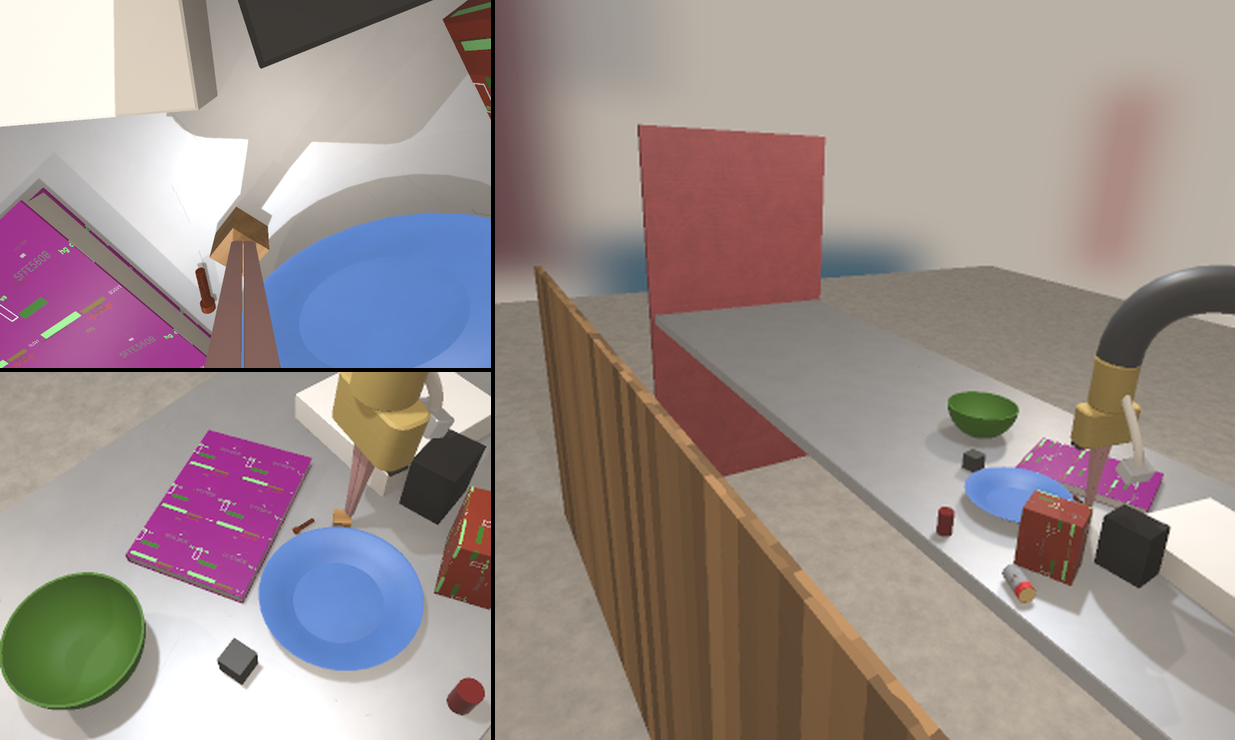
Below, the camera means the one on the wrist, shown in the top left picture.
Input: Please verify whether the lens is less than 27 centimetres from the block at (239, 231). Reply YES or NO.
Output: YES
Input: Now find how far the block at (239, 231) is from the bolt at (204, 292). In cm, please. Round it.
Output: 6 centimetres
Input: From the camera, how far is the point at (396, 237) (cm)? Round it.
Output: 13 centimetres
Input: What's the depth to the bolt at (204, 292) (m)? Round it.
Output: 0.16 metres
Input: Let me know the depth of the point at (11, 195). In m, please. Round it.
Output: 0.15 metres
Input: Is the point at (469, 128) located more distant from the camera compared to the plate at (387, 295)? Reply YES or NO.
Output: NO
